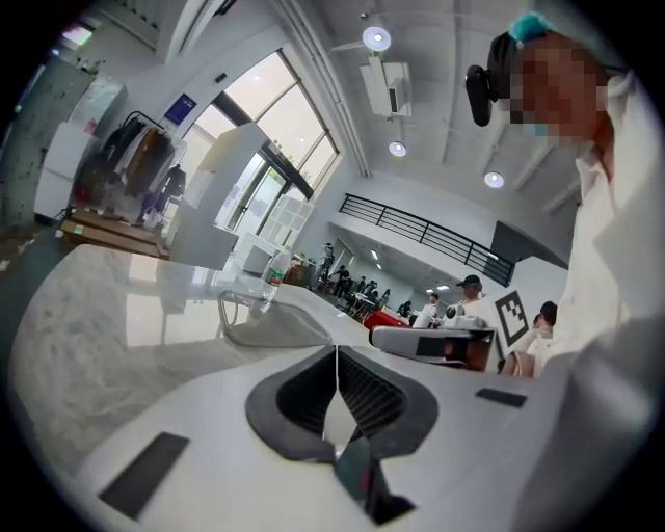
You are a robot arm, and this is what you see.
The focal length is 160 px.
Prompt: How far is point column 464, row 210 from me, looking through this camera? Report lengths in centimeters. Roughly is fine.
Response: 406

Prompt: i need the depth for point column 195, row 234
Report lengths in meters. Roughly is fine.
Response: 1.29

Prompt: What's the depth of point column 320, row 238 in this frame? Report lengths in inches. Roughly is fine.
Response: 215

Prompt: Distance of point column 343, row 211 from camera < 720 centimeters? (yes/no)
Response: yes

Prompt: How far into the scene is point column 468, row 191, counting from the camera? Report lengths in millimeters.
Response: 4051

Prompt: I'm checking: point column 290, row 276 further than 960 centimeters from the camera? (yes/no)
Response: no

